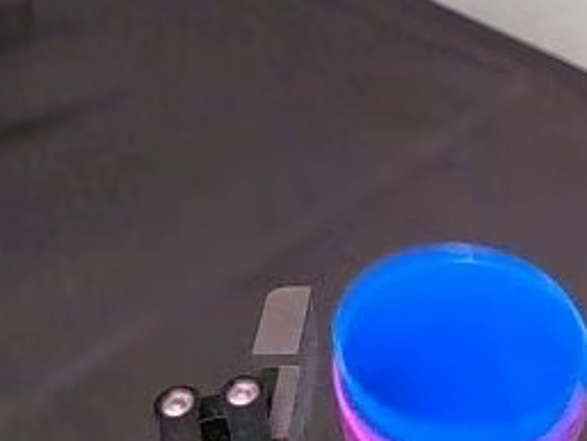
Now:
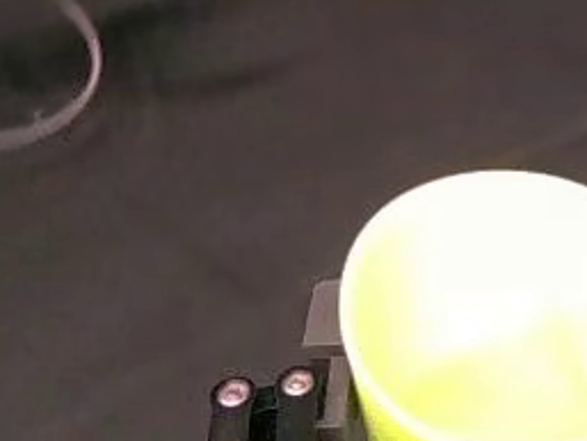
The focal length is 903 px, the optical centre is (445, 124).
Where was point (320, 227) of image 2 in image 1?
[90, 301]
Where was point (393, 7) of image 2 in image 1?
[202, 39]
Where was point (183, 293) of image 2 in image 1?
out of view
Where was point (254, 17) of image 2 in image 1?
[50, 52]
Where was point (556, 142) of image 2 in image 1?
[352, 192]
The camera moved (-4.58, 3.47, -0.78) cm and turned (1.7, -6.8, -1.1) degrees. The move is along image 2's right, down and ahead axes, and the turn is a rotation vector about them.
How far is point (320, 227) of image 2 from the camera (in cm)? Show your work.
Match in image 1: (90, 301)
Lens distortion: small
Corrected for the turn = (90, 301) rotated by (-1.7, 6.8, 1.1) degrees = (204, 316)
Parallax in x = 204 - 320 = -116 px
Pixels from centre = 204 - 445 = -241 px
Depth = (focal length * move right - pixels from centre * move ahead) / parallax = (903 * (-4.58) - (-241) * (-0.78)) / (-116) = (-4135.74 - 187.98) / (-116) = -4323.72 / (-116) = 37.3 cm
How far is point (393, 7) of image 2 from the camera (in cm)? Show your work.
Match in image 1: (202, 39)
Lens distortion: small
Corrected for the turn = (202, 39) rotated by (-1.7, 6.8, 1.1) degrees = (316, 64)
Parallax in x = 316 - 393 = -77 px
Pixels from centre = 316 - 445 = -129 px
Depth = (focal length * move right - pixels from centre * move ahead) / parallax = (903 * (-4.58) - (-129) * (-0.78)) / (-77) = (-4135.74 - 100.62) / (-77) = -4236.36 / (-77) = 55.0 cm
